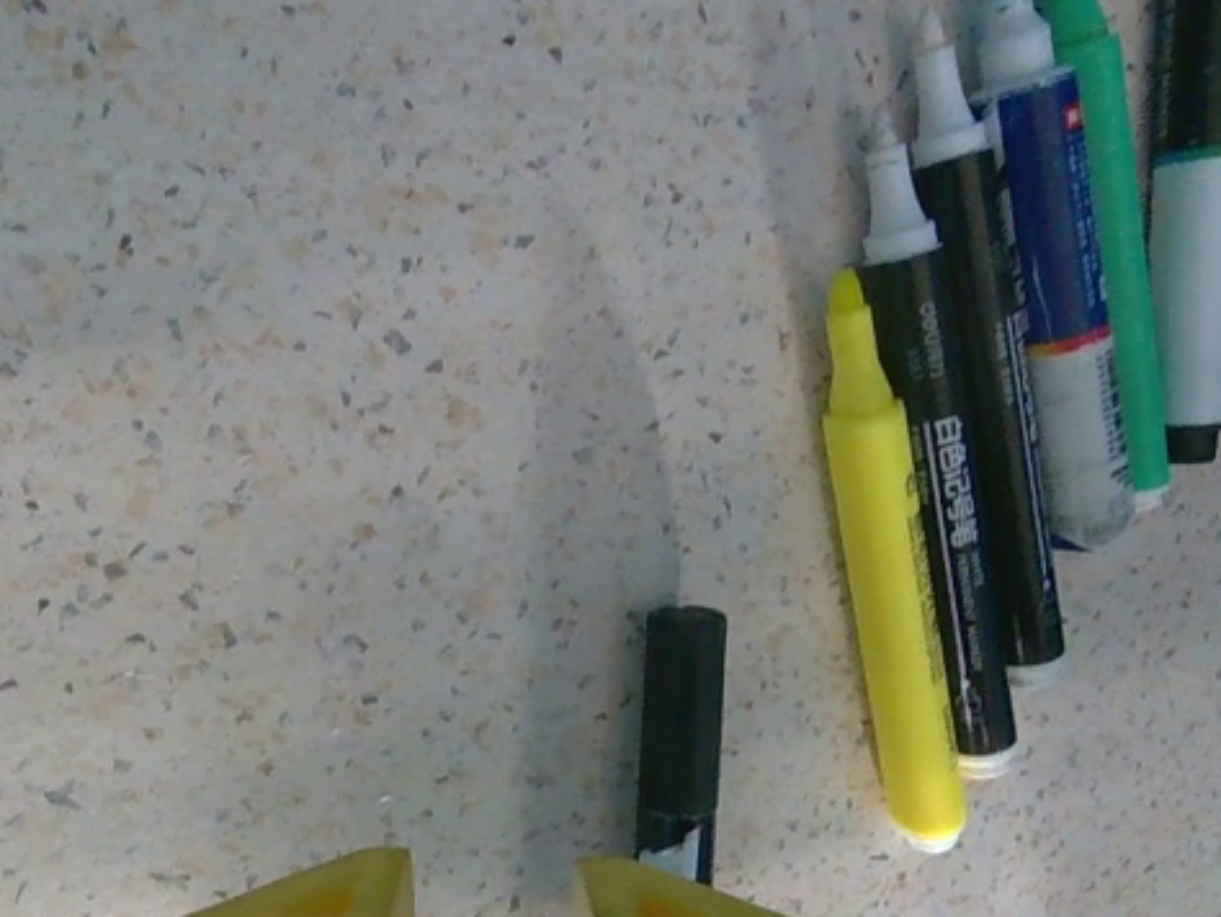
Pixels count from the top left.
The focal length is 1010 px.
The range from the camera to the black cap at [686, 650] is 18.4 cm.
The range from the camera to the white cap at [949, 130] is 18.6 cm.
Taking its longest dimension, the black cap at [686, 650] measures about 3.9 cm.
A straight line from the black cap at [686, 650] to the white cap at [949, 130] would be 10.9 cm long.
